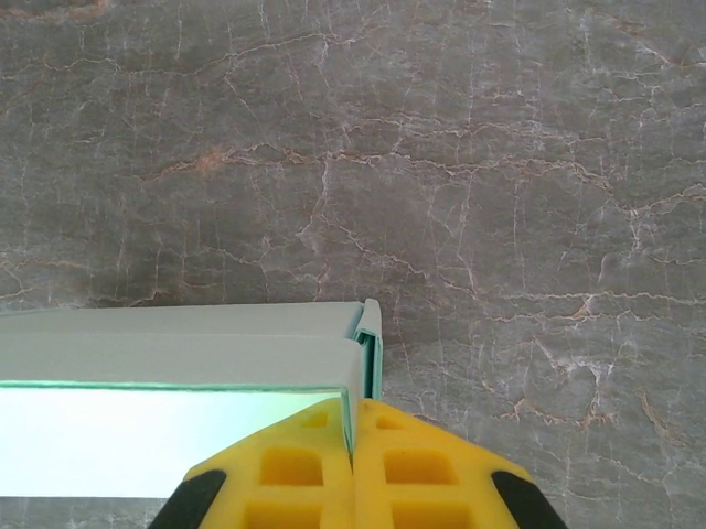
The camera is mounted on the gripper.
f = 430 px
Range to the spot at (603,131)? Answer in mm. 201 millimetres
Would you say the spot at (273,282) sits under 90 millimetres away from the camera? no
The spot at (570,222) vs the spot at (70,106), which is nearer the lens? the spot at (570,222)
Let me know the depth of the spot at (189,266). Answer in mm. 220 millimetres
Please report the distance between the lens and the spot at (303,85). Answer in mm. 219 millimetres
